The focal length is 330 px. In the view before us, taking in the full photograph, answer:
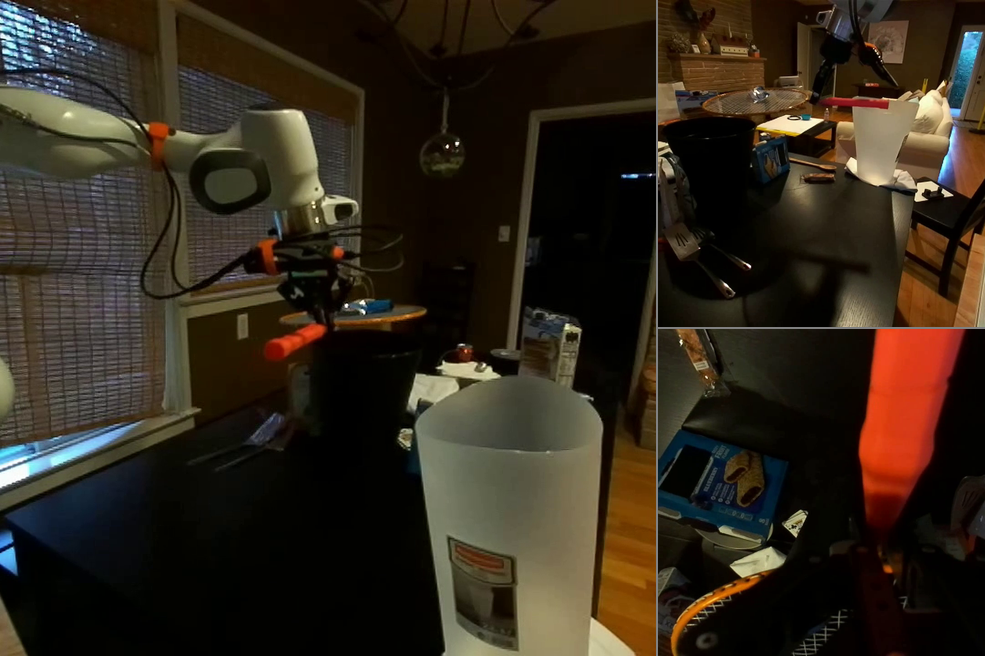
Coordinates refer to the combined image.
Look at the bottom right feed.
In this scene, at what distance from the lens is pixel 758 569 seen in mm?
824

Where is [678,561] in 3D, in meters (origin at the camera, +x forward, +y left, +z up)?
(0.893, 0.387, -0.187)

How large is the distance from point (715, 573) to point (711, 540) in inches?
8.23

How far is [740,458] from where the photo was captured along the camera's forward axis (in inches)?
23.36

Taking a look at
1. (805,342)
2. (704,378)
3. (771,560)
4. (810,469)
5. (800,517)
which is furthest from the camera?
(771,560)

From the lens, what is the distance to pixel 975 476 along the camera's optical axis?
23.58 inches

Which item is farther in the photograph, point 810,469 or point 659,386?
point 810,469

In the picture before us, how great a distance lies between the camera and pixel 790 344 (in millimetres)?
475

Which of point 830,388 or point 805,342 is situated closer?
point 805,342

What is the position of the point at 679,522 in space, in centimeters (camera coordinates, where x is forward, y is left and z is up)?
(51.3, 22.0, -4.5)

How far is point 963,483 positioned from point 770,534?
1.175ft

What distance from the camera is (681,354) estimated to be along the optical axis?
49.9cm

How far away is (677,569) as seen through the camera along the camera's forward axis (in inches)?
36.22

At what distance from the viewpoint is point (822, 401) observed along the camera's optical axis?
53.0 cm

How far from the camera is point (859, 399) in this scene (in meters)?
0.52

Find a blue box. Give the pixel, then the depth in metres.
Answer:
[720, 483], 0.556 metres

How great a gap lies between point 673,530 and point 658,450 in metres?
0.25

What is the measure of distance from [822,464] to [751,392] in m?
0.18
